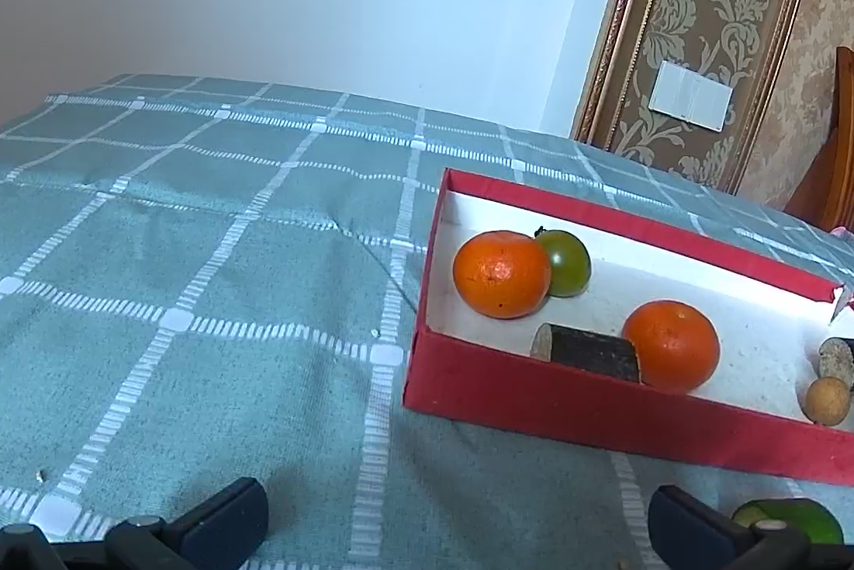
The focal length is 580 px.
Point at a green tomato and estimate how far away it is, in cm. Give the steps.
Position in the image: (567, 255)
Opposite edges: (557, 230), (574, 295)
Size in pixels = sqrt((574 - 557)^2 + (295 - 230)^2) = 67 px
True size: about 3.5 cm
Depth = focal length * true size / size in pixels = 580 * 3.5 / 67 = 30.3 cm
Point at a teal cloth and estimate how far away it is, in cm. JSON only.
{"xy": [153, 293], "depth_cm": 22.6}
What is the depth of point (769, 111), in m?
1.015
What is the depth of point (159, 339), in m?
0.203
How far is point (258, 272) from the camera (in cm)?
25.8
